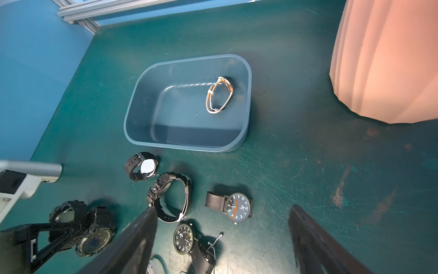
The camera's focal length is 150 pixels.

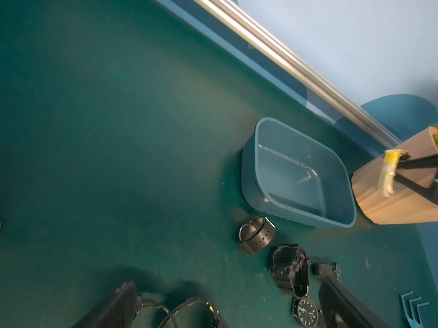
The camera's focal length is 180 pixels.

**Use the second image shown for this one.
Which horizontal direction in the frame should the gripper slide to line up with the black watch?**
Right.

